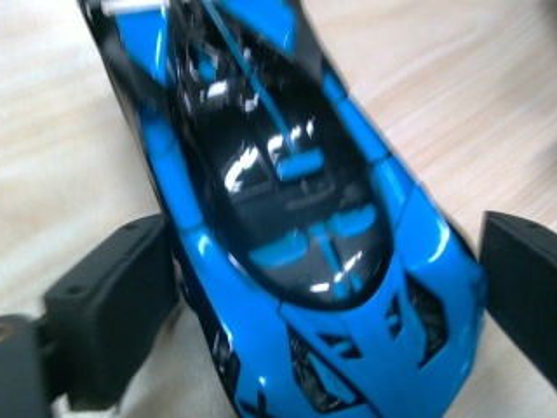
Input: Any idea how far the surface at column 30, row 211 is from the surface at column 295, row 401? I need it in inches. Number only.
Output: 3.7
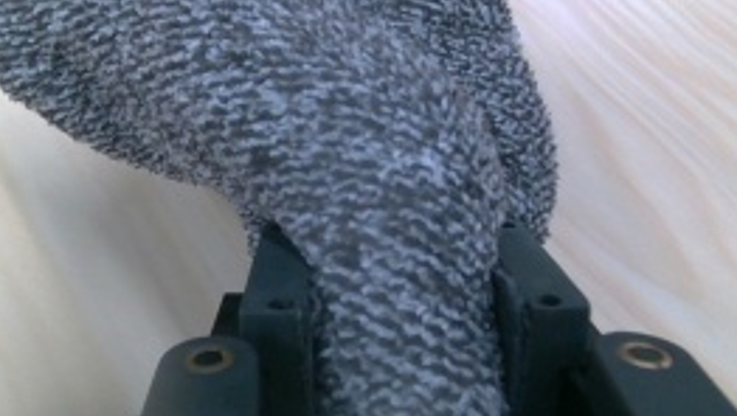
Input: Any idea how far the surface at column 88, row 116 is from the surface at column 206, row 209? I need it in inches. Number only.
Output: 2.0
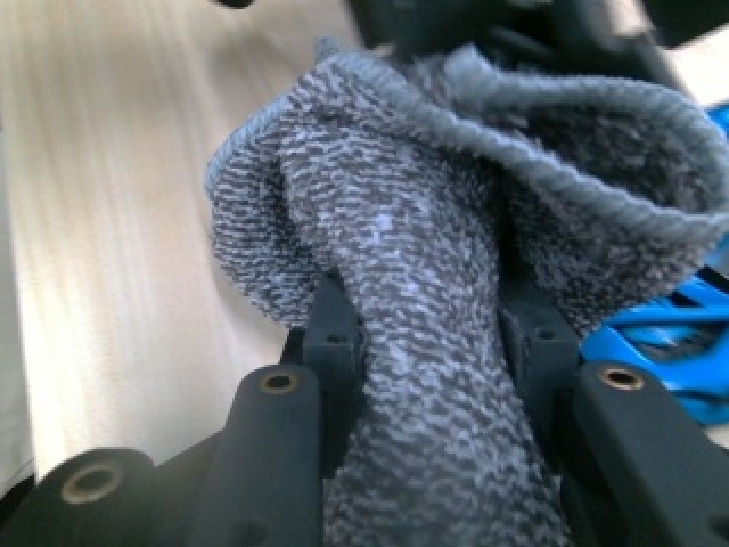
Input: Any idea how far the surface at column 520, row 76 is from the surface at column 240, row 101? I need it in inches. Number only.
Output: 4.5
